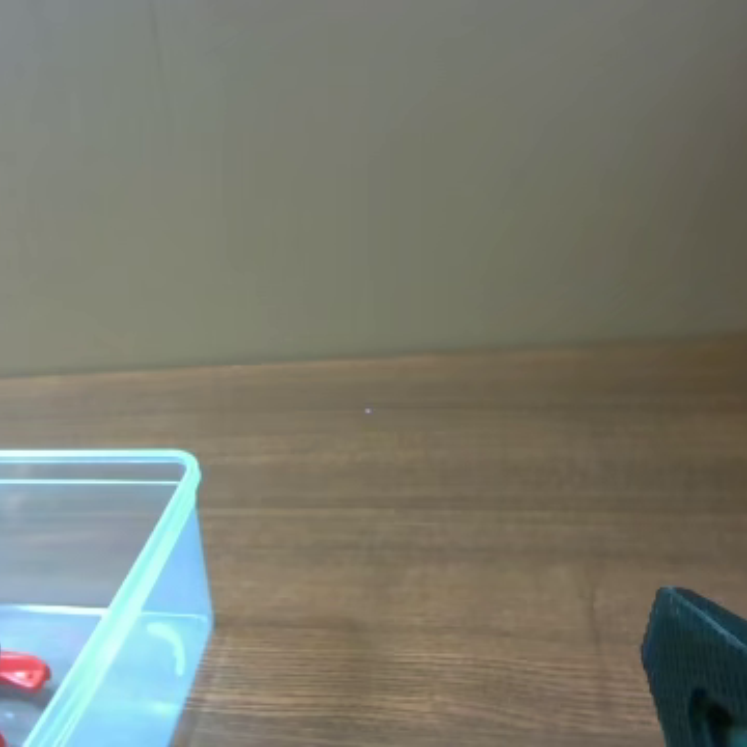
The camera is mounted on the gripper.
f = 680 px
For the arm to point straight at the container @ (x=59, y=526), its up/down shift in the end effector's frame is 149 mm down.
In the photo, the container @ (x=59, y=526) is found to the left of the gripper.
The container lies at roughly 352 mm from the camera.
